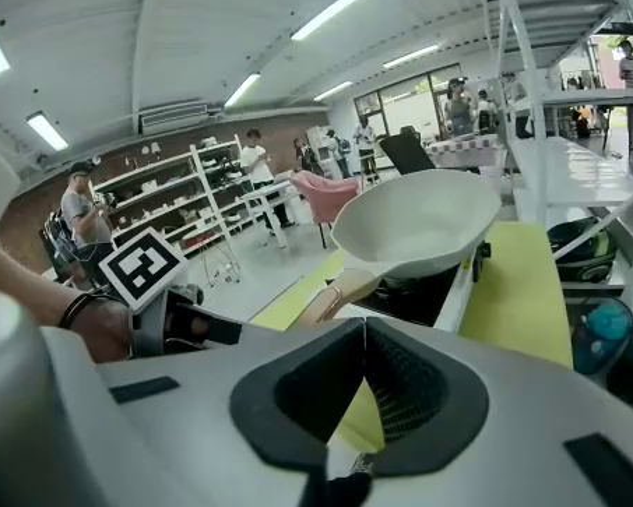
* **depth reading for the spot at pixel column 277, row 53:** 233cm
* **the spot at pixel column 306, row 282 camera depth:** 63cm
* **viewer distance to the spot at pixel column 253, row 310:** 194cm
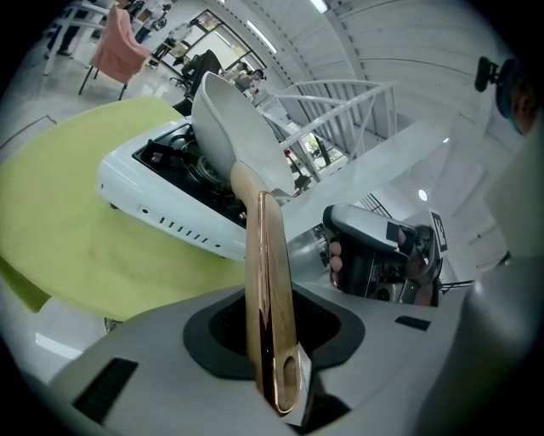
* **depth reading for the spot at pixel column 237, row 110:** 27cm
* **the spot at pixel column 373, row 134 camera depth:** 102cm
* **viewer distance to the spot at pixel column 350, row 173:** 89cm
